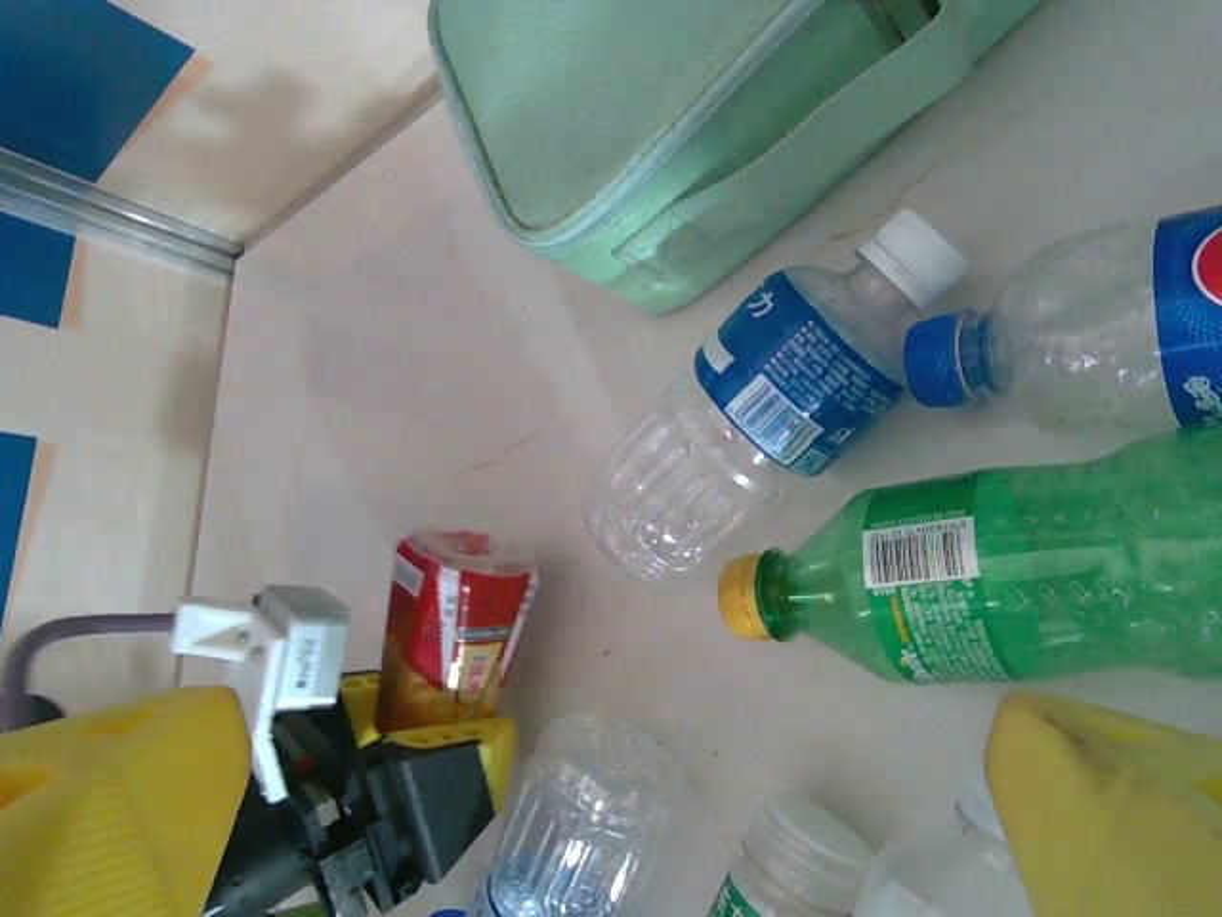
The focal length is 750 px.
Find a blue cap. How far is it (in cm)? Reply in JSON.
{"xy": [930, 344], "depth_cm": 23.5}
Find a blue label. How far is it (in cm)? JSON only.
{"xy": [787, 381], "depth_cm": 24.5}
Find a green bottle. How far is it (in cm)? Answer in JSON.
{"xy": [1020, 574], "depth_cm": 18.8}
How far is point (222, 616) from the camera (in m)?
0.294
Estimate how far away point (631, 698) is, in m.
0.337
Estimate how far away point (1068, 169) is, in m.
0.253
